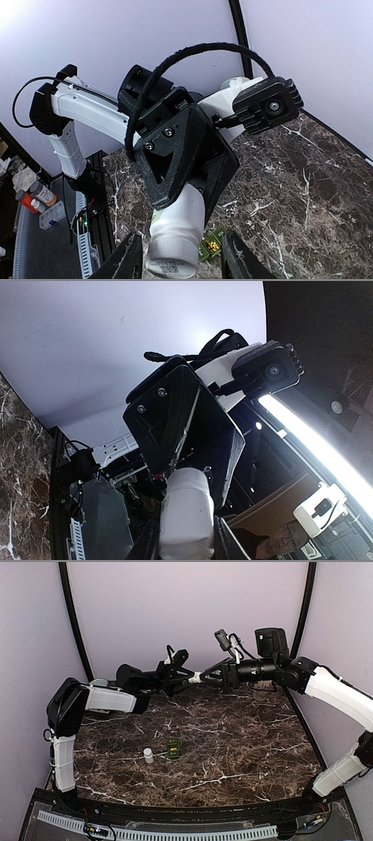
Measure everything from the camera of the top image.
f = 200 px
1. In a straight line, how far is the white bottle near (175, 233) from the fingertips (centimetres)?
0.8
